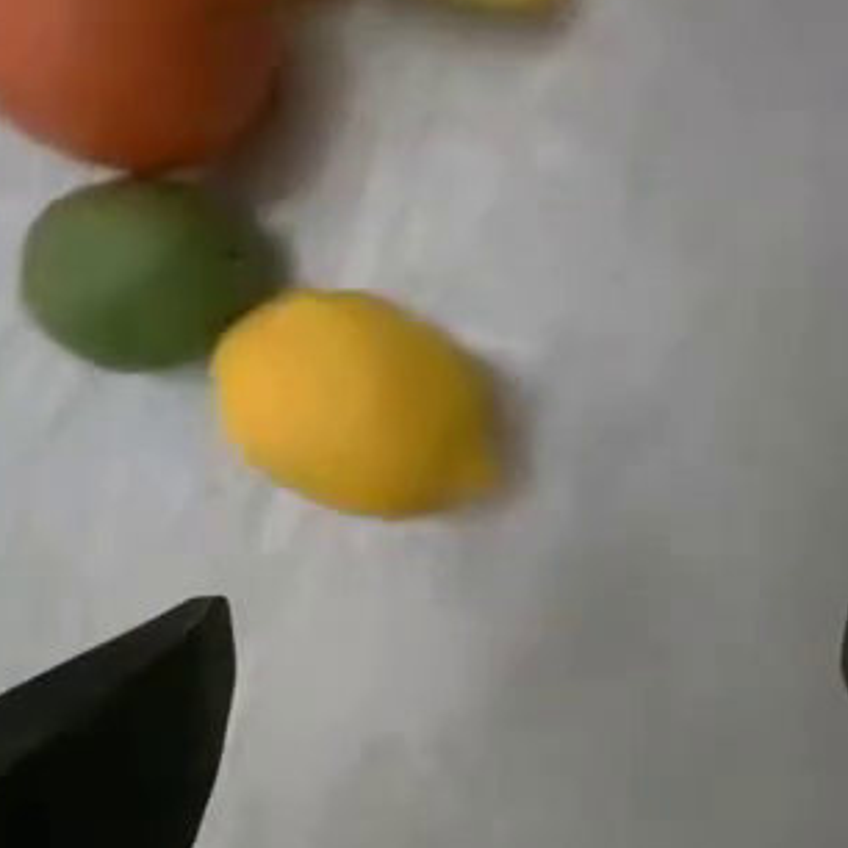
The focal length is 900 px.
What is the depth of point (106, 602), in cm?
25.5
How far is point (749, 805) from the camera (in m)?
0.227
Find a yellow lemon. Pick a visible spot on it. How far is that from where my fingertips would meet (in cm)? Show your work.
Where the fingertips would meet: at (540, 641), depth ≈ 11.0 cm
Yellow lemon: at (358, 397), depth ≈ 18.5 cm
Forward = object depth - fingertip depth = 18.5 - 11.0 = 7.5 cm
Right of the fingertips ≈ -3.0 cm
Down from the fingertips ≈ -3.7 cm
Total distance = √(forward² + right² + down²) = √(7.5² + (-3.0)² + (-3.7)²) = 8.9 cm
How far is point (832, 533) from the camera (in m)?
0.223
